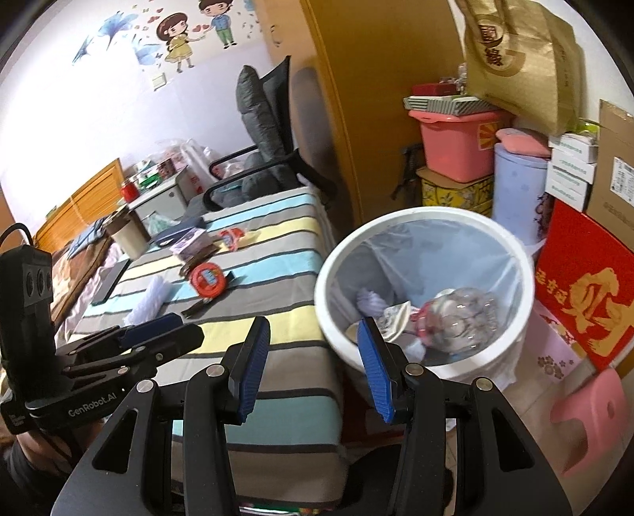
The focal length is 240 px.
Euclidean distance point <419, 232> to the crushed bottle seen at <460, 314> (cm): 17.6
the crushed bottle seen at <460, 314> depth from viewpoint (cm): 16.8
sensor-to-point <122, 280> distance (cm): 44.8
point <303, 381> camera range (cm): 19.4
depth reading for point <428, 307> (cm): 22.3
point <197, 151> distance to camera (cm): 106.2
